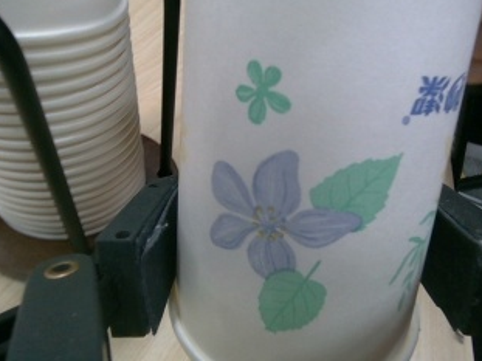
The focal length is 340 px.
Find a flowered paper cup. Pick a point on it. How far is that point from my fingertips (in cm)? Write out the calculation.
Where the fingertips would meet: pixel (287, 197), depth ≈ 11.4 cm
Flowered paper cup: pixel (326, 70), depth ≈ 4.4 cm
Ahead = object depth - fingertip depth = 4.4 - 11.4 = -7.0 cm
Right of the fingertips ≈ -0.1 cm
Down from the fingertips ≈ -2.1 cm
Straight-line distance = √(ahead² + right² + down²) = √((-7.0)² + (-0.1)² + (-2.1)²) = 7.3 cm
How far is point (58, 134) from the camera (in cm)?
11.8
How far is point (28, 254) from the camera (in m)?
0.15
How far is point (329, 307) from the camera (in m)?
0.06
